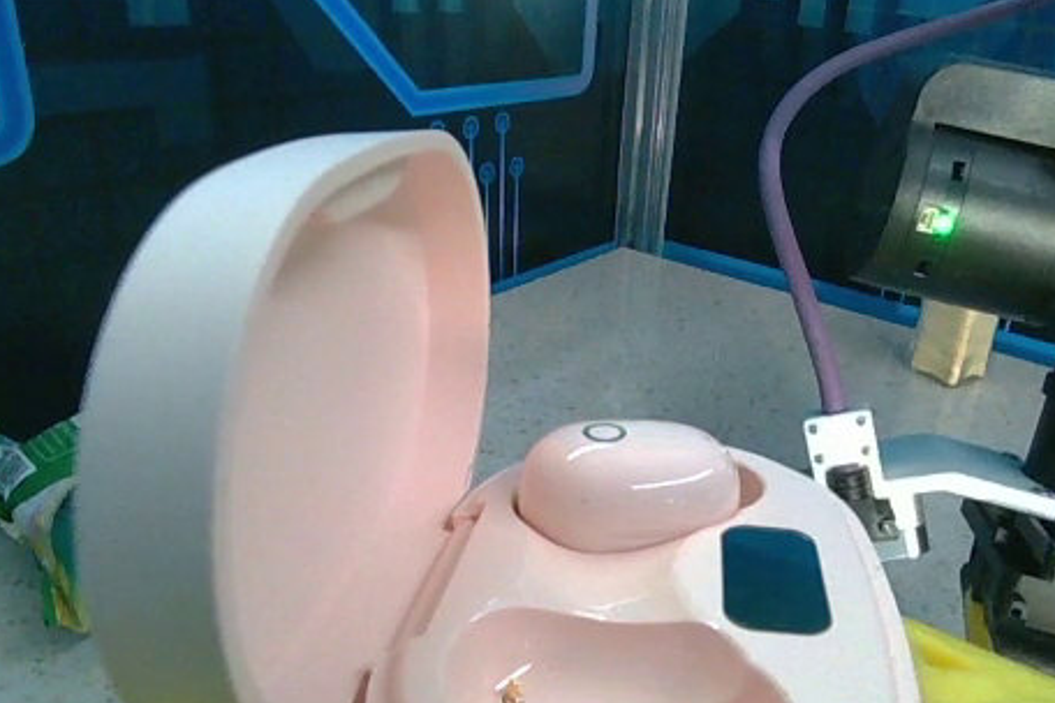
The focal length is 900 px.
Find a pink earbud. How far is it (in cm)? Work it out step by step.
Location: (607, 486)
Opposite edges: (519, 486), (739, 486)
Size in the image = 739 - 519 = 220 px
Physical size ≈ 2.1 cm
Distance = focal length × physical size / size in the image = 900 × 2.1 / 220 = 8.6 cm
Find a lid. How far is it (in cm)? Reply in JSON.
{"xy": [290, 378], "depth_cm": 6.5}
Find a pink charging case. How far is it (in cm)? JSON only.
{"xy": [623, 701], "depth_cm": 6.6}
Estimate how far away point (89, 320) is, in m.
0.49
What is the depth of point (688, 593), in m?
0.07
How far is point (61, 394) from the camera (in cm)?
48.8
